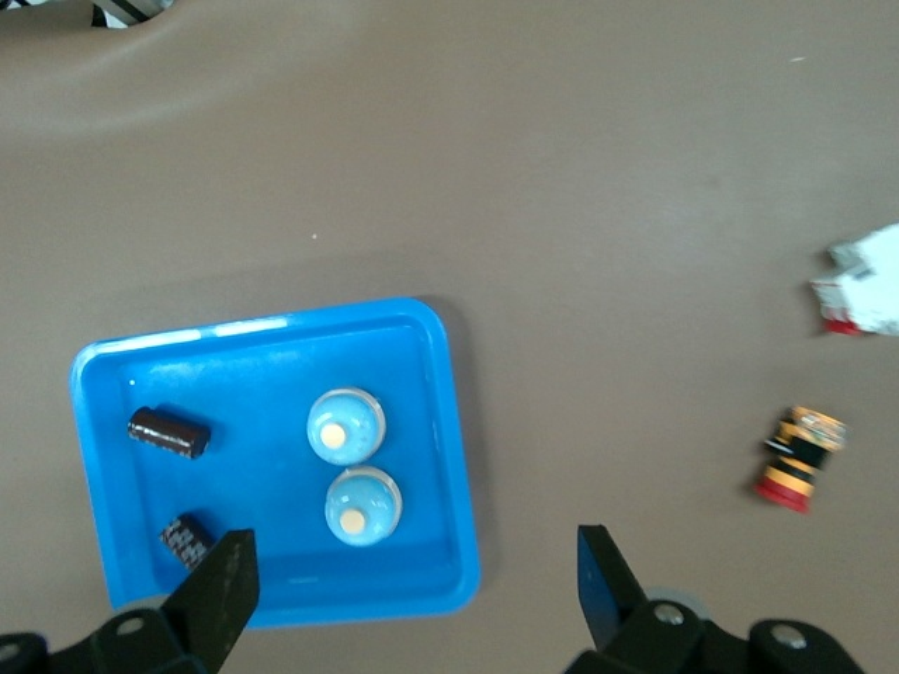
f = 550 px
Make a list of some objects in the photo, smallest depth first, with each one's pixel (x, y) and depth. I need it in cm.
1. small toy figure: [861, 295]; 39.0 cm
2. small toy figure: [804, 440]; 41.0 cm
3. light blue round bottle: [346, 426]; 43.6 cm
4. light blue round bottle: [363, 507]; 44.1 cm
5. blue plastic tray: [254, 382]; 47.9 cm

